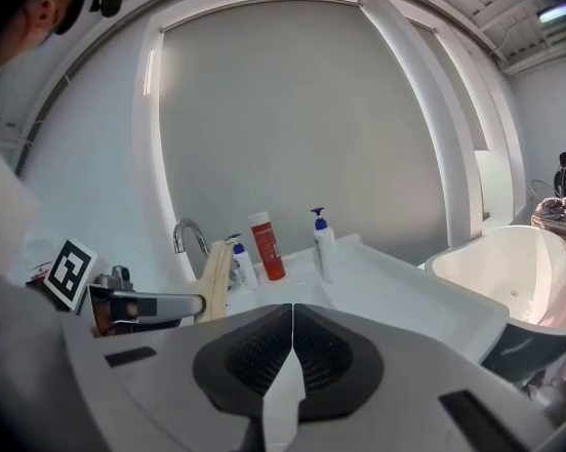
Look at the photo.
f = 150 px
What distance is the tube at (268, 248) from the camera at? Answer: 47.2 centimeters
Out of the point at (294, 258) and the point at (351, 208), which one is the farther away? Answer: the point at (351, 208)
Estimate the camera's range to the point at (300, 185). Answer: 65.3 centimeters
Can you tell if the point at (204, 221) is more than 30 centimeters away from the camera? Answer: yes
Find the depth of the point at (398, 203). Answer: 67.8 centimeters
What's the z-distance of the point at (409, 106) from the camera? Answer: 58.6 centimeters
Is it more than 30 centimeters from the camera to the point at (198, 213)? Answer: yes
